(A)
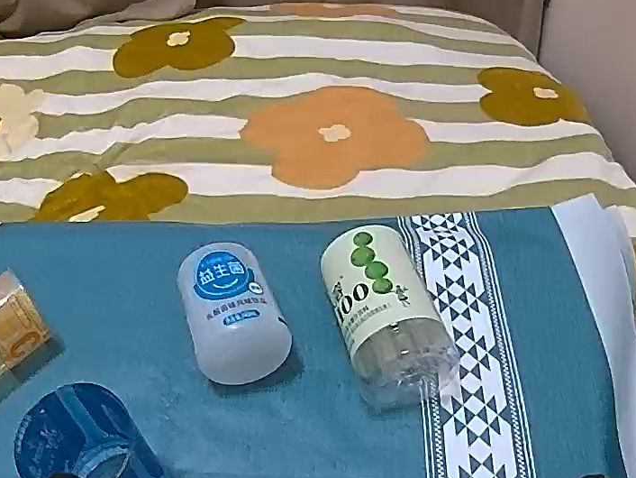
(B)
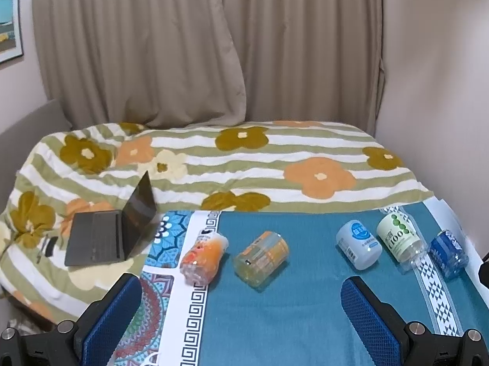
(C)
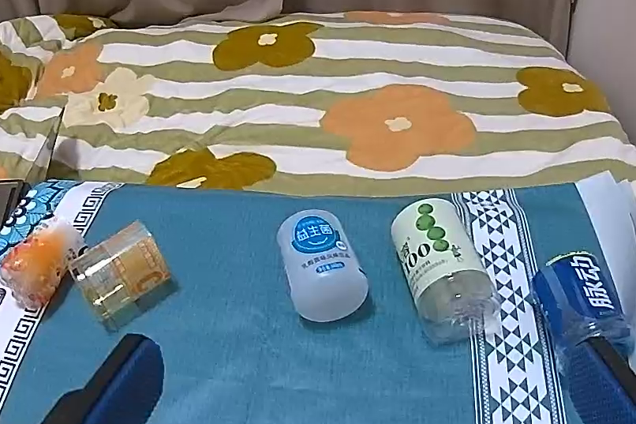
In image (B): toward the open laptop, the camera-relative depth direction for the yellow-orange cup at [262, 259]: farther
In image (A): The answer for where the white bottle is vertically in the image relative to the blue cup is up.
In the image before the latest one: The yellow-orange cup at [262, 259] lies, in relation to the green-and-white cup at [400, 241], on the left side of it in the image.
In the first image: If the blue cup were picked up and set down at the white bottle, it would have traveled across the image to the right.
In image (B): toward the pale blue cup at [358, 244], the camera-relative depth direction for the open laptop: closer
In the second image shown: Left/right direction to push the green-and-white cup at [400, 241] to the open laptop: left.
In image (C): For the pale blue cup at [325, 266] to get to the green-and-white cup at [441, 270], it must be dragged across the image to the right.
